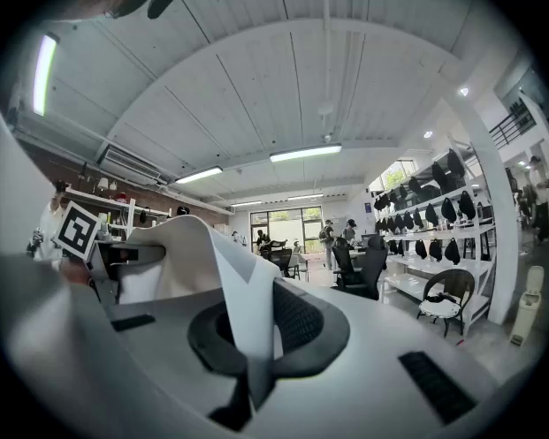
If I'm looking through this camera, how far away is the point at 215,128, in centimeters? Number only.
171.1
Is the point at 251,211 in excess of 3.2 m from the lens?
Yes.
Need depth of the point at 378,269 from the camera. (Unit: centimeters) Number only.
120.1
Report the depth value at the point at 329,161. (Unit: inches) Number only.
109.7
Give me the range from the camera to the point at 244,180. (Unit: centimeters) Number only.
363.0
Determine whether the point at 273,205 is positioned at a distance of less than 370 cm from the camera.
No.
